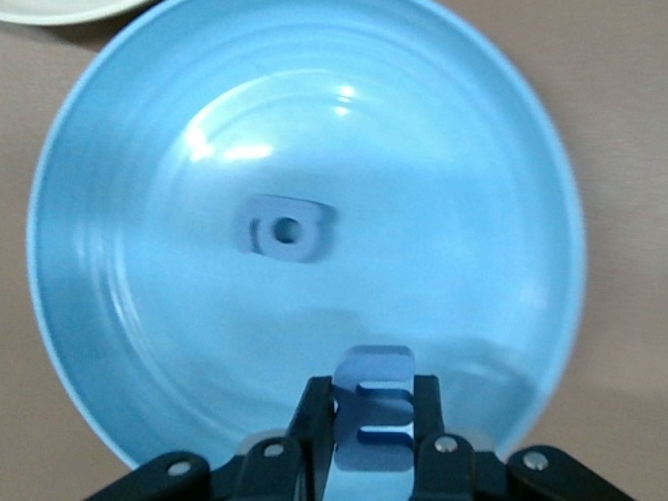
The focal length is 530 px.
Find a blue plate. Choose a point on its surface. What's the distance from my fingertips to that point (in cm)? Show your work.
Where the fingertips would meet: pixel (372, 403), depth: about 16.4 cm
Blue plate: pixel (279, 108), depth: about 20.4 cm
Ahead = object depth - fingertip depth = 20.4 - 16.4 = 4.0 cm
Right of the fingertips: about -3.9 cm
Down from the fingertips: about -10.1 cm
Total distance = sqrt(ahead^2 + right^2 + down^2) = sqrt(4.0^2 + (-3.9)^2 + (-10.1)^2) = 11.5 cm
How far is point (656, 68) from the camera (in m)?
0.19
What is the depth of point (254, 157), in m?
0.21
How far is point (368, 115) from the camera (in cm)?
20.0
